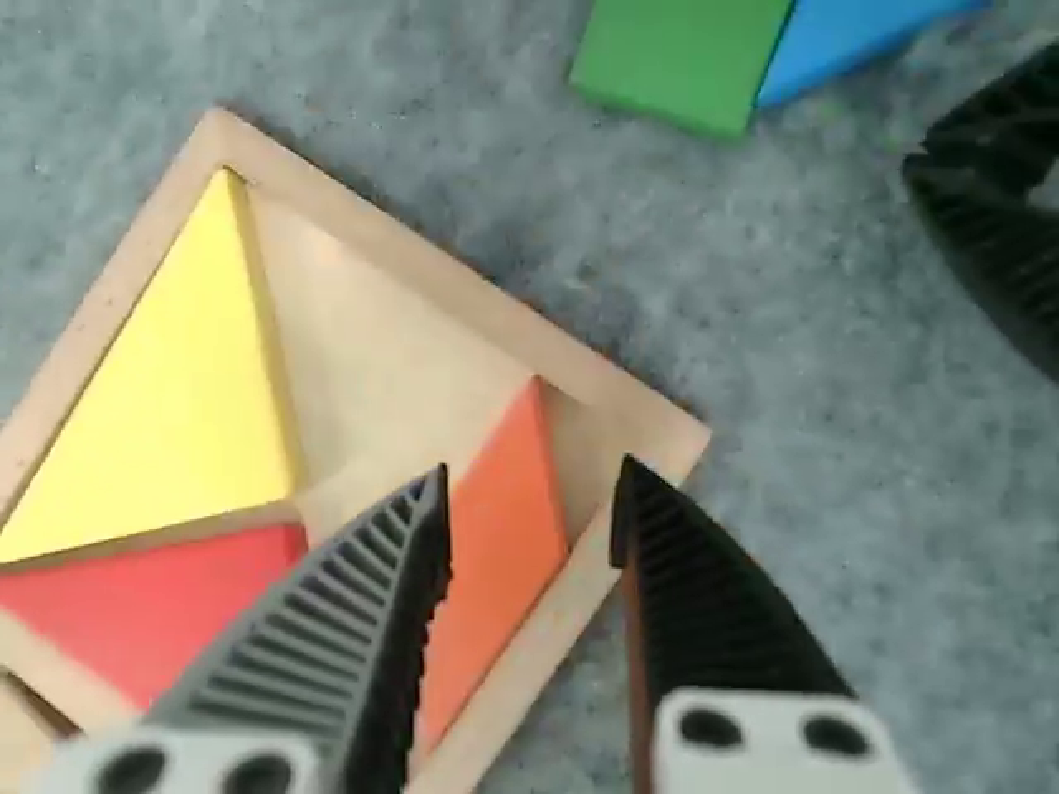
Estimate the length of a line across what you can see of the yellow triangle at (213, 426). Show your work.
Actual span ≈ 4.9 cm
Opposite edges: (102, 359), (297, 476)
Span in the image = sqrt((297 - 102)^2 + (476 - 359)^2) = 227 px
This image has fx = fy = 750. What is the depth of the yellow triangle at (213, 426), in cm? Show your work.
Depth = focal length * actual span / span in the image = 750 * 4.9 / 227 = 16.2 cm
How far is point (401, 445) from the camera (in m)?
0.153
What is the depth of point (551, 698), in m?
0.147
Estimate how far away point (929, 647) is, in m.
0.141
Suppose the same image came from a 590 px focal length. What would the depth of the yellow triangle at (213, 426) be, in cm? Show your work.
Depth = focal length * actual span / span in the image = 590 * 4.9 / 227 = 12.7 cm
